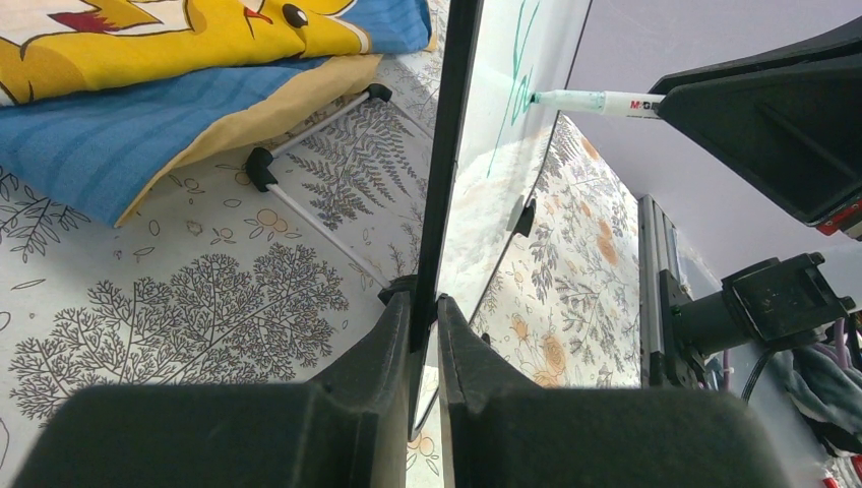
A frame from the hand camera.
Input: gripper has to go right for the marker?
[A] Yes [B] No
Output: [A]
Input: Figure out the distance from the fingertips to the whiteboard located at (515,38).
[A] 0.185m [B] 0.394m [C] 0.087m
Output: [C]
Input: What's the distance to the marker from the camera position?
[A] 0.582m [B] 0.185m [C] 0.328m [D] 0.104m
Output: [B]
